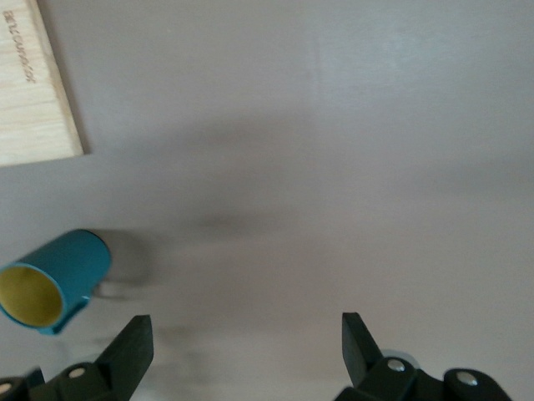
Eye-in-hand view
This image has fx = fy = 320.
**Question:** Suppose I mirror this picture across its horizontal axis. Would the cup then appear on the right or left?
**Answer:** left

**Question:** Which sideways direction, right or left, would not bring the gripper nearer to the cup as the camera sees it?
**Answer:** right

**Question:** Rotate the picture 90 degrees clockwise: which edge, top or bottom, is the cutting board seen at (37, 129) now closer to?
**Answer:** top

